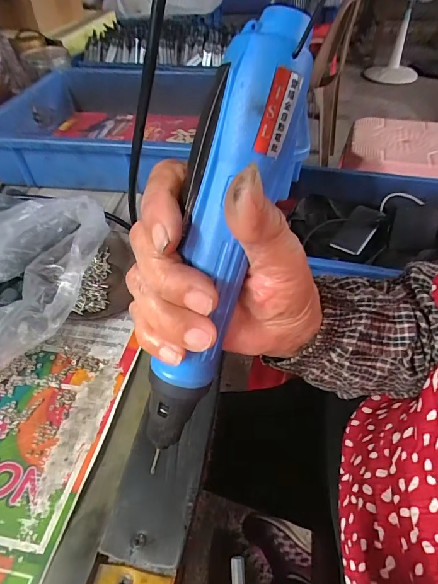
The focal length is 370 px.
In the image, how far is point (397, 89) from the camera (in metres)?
2.27

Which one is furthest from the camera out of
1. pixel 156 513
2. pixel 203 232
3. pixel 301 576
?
pixel 301 576

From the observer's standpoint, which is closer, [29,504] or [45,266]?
[29,504]

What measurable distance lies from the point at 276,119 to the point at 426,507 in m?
0.25

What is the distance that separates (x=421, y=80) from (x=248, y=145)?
9.006ft

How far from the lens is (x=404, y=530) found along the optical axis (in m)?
0.25

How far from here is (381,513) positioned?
0.29 meters

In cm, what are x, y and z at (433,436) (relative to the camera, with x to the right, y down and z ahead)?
(14.1, 9.5, 24.1)

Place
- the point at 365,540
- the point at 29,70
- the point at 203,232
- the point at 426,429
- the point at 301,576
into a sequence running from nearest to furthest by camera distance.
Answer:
the point at 203,232, the point at 426,429, the point at 365,540, the point at 301,576, the point at 29,70

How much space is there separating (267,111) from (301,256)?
2.40 inches

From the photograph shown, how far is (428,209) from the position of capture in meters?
0.62

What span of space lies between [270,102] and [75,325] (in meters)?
0.27

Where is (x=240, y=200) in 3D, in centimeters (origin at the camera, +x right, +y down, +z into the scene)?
(0.7, -3.1, 12.3)

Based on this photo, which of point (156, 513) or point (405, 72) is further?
point (405, 72)

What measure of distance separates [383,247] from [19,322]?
0.54 m

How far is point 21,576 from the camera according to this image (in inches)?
8.18

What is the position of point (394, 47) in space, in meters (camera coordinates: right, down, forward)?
(1.046, -1.455, 2.188)

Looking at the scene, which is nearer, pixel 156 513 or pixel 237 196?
pixel 237 196

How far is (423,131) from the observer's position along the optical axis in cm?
96.7

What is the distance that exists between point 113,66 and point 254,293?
671 mm

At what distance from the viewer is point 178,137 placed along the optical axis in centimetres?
62.9

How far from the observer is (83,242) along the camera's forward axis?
358mm

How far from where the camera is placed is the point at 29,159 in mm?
475
